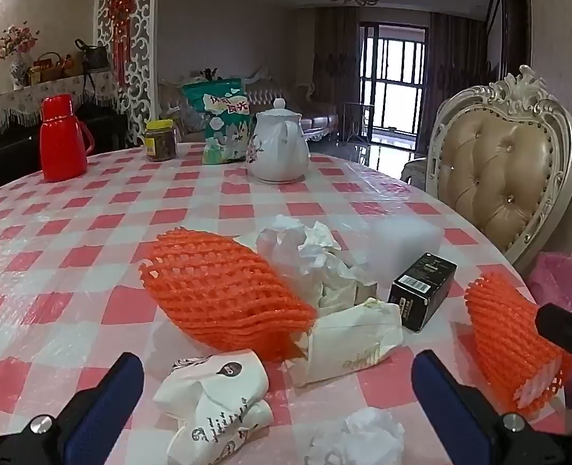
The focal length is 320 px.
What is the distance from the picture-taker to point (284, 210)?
20.59 inches

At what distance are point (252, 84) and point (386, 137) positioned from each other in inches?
101.49

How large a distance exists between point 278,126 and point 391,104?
214.59 inches

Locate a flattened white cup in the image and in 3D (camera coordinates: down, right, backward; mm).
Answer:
(348, 340), at (75, 44, -215)

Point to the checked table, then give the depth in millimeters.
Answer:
[17, 256], 371 millimeters

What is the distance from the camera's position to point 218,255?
190mm

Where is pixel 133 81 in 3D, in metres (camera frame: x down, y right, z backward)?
(-1.292, -1.245, -2.275)

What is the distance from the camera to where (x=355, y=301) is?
0.28m

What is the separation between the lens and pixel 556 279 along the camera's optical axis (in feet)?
1.32

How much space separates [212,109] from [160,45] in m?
3.21

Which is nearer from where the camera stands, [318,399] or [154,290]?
[154,290]

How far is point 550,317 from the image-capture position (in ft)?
0.41

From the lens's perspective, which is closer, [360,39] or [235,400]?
[235,400]

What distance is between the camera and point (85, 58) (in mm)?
2114

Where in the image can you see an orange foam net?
(222, 295)

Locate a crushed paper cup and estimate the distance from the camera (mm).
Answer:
(217, 408), 154 mm

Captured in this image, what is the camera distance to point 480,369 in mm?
225

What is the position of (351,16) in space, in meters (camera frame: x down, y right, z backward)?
(-3.822, 1.146, -4.690)

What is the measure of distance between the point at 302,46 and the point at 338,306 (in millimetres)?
6164

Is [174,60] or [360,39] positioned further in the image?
[360,39]

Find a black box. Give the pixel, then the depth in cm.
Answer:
[422,290], 26.3 cm

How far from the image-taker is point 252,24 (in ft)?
13.68
